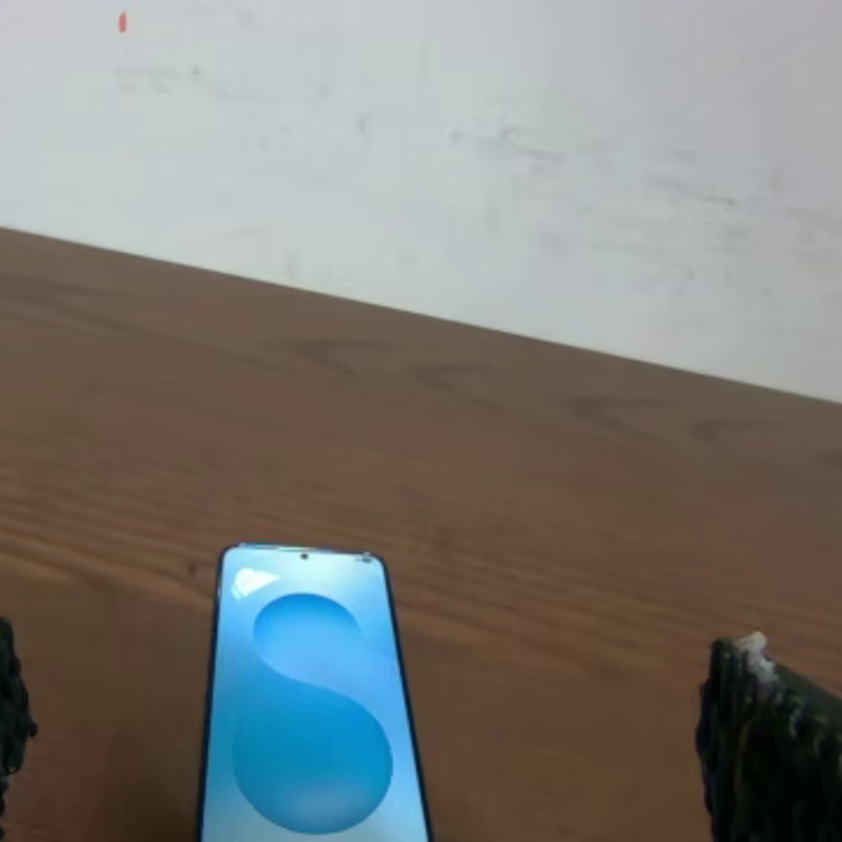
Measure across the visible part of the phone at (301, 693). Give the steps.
Actual span ~ 7.3 cm
Endpoints: (209, 693), (405, 693)
Span in pixels = 405 - 209 = 196 px
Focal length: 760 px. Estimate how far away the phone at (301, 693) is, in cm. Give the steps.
Distance from the camera = focal length * actual span / span in pixels = 760 * 7.3 / 196 = 28.3 cm
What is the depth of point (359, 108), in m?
0.535
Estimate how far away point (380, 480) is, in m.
0.417
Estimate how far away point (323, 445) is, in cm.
43.4
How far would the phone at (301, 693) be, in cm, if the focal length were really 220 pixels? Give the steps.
Distance from the camera = focal length * actual span / span in pixels = 220 * 7.3 / 196 = 8.2 cm
